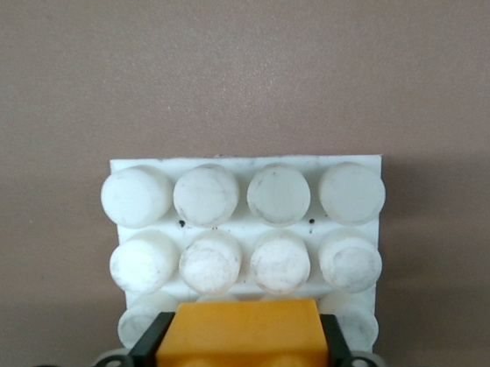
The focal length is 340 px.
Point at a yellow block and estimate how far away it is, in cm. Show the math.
Location: (242, 353)
Edge pixels: (157, 352), (327, 352)
Span in pixels = 327 - 157 = 170 px
True span ≈ 5.8 cm
Depth = focal length × true span / span in pixels = 340 × 5.8 / 170 = 11.6 cm
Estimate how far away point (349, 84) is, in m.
0.16
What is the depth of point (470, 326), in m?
0.18
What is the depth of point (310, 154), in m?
0.17
